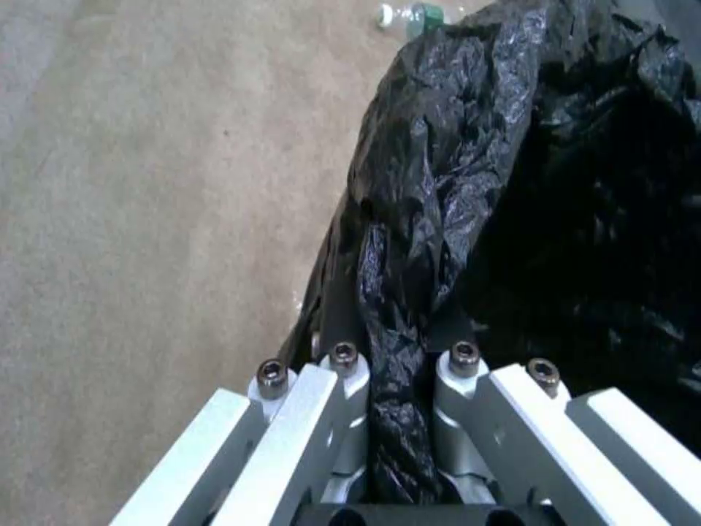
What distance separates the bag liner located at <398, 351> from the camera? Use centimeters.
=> Approximately 9.8 cm.
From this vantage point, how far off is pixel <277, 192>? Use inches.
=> Approximately 20.8 in.
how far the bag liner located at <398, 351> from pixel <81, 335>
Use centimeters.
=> Approximately 40.0 cm.
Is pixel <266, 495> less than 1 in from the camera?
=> Nope.
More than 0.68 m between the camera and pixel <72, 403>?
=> Nope.
